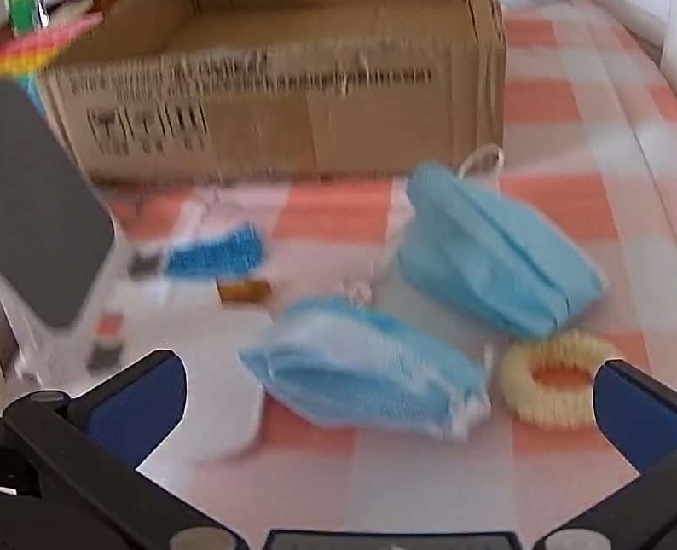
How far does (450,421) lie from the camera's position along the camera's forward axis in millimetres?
206

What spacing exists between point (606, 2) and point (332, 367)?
1.545ft

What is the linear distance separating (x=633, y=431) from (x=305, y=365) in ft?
0.41

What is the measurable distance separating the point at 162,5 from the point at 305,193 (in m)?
0.24

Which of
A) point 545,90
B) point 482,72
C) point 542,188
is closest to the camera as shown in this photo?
point 482,72

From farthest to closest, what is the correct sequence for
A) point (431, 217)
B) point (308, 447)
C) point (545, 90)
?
point (545, 90), point (431, 217), point (308, 447)

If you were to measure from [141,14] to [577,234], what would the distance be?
0.34 m

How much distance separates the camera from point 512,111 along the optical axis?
372 millimetres

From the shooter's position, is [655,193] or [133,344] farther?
[655,193]

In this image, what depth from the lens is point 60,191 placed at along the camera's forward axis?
20.9cm

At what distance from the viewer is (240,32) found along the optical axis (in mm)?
482

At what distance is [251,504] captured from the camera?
208 mm

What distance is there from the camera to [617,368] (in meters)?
0.12

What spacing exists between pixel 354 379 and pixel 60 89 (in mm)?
228

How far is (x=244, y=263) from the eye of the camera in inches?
11.63

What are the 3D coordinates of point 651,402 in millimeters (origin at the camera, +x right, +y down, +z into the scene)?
(57, 25, 106)

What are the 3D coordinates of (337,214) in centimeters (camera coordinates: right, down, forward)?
(-0.1, -3.0, 32.1)

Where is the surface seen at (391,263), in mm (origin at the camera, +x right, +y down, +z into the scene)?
(24, -5, 290)

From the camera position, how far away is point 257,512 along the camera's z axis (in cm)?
20.5

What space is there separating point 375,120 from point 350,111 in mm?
14

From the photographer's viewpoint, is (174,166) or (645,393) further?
(174,166)

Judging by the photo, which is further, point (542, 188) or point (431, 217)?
point (542, 188)

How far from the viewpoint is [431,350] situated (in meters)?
0.21
